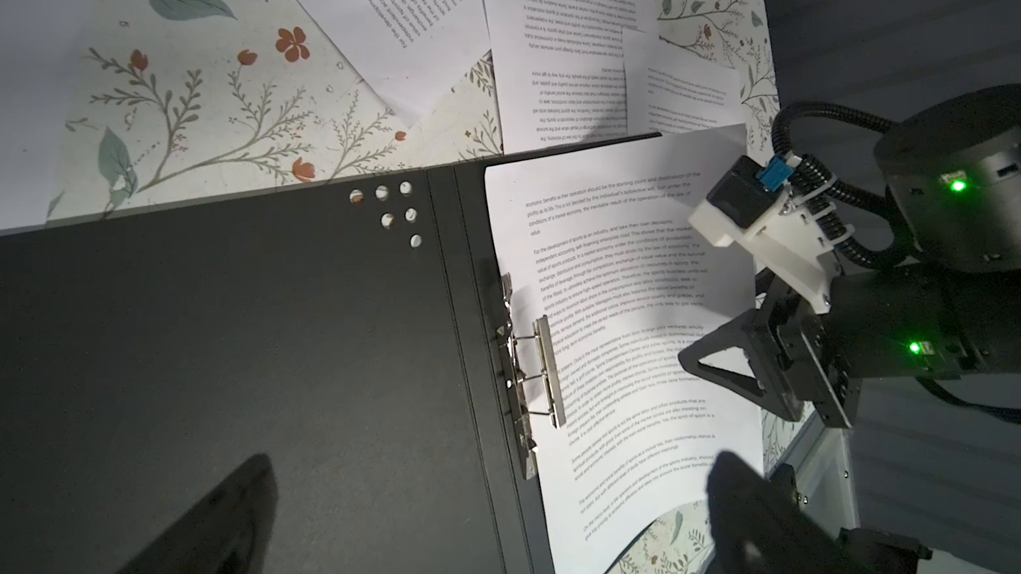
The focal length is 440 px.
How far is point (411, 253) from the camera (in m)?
0.255
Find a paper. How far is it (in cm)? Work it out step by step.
Pixel: (600, 250)
Opposite edges: (611, 144), (676, 506)
Apparent size = sqrt((676 - 611)^2 + (506 - 144)^2) = 368 px
Physical size ≈ 31.1 cm
Distance from the camera = focal length * physical size / apparent size = 440 * 31.1 / 368 = 37.2 cm
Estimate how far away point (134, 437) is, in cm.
17.9
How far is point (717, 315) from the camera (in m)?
0.455
